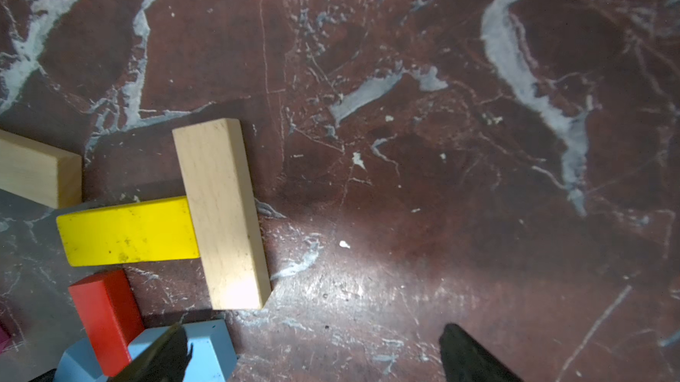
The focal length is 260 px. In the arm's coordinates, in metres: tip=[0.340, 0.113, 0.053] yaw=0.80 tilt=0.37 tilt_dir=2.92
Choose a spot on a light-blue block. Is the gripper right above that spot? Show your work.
Light-blue block: pixel (212, 363)
Where the gripper would land: (330, 280)
Offset right in the image ≈ -0.064 m
Offset up in the image ≈ -0.047 m
Image right, in the arm's axes = (cos(yaw), sin(yaw)) = (cos(0.80), sin(0.80)) = (0.697, 0.717)
Image up, in the arm's axes = (-sin(yaw), cos(yaw)) = (-0.717, 0.697)
Move = offset right × image right + offset up × image up = -0.064 × (0.697, 0.717) + (-0.047) × (-0.717, 0.697) = (-0.011, -0.079) m
Target = tip + move = (0.340, 0.113) + (-0.011, -0.079) = (0.329, 0.034) m
Distance to move = √((-0.011)² + (-0.079)²) = 0.080 m
Lined up (within 0.02 m)? 0.080 ≥ 0.02, so no
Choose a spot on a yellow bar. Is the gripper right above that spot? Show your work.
Yellow bar: pixel (144, 231)
Where the gripper would land: (330, 280)
Offset right in the image ≈ -0.099 m
Offset up in the image ≈ 0.023 m
Image right, in the arm's axes = (cos(yaw), sin(yaw)) = (cos(0.80), sin(0.80)) = (0.697, 0.717)
Image up, in the arm's axes = (-sin(yaw), cos(yaw)) = (-0.717, 0.697)
Move = offset right × image right + offset up × image up = -0.099 × (0.697, 0.717) + 0.023 × (-0.717, 0.697) = (-0.085, -0.055) m
Target = tip + move = (0.340, 0.113) + (-0.085, -0.055) = (0.255, 0.058) m
Distance to move = √((-0.085)² + (-0.055)²) = 0.101 m
Lined up (within 0.02 m)? 0.101 ≥ 0.02, so no
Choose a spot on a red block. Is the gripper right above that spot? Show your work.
Red block: pixel (105, 304)
Where the gripper would land: (330, 280)
Offset right in the image ≈ -0.134 m
Offset up in the image ≈ -0.023 m
Image right, in the arm's axes = (cos(yaw), sin(yaw)) = (cos(0.80), sin(0.80)) = (0.697, 0.717)
Image up, in the arm's axes = (-sin(yaw), cos(yaw)) = (-0.717, 0.697)
Move = offset right × image right + offset up × image up = -0.134 × (0.697, 0.717) + (-0.023) × (-0.717, 0.697) = (-0.077, -0.112) m
Target = tip + move = (0.340, 0.113) + (-0.077, -0.112) = (0.263, 0.001) m
Distance to move = √((-0.077)² + (-0.112)²) = 0.136 m
Lined up (within 0.02 m)? 0.136 ≥ 0.02, so no
